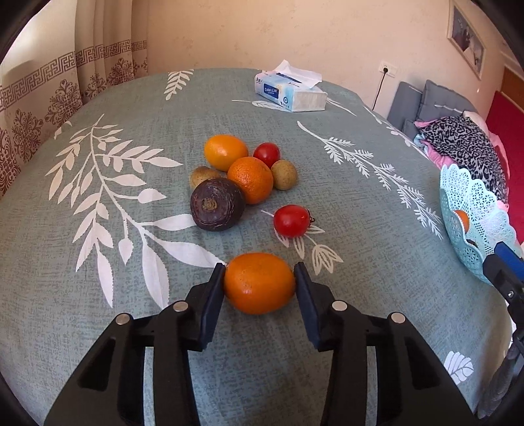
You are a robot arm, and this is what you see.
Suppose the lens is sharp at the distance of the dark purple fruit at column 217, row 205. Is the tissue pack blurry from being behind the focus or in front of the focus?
behind the focus
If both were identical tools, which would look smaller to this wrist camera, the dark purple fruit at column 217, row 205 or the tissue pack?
the tissue pack
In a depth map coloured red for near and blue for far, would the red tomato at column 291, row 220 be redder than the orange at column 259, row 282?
no
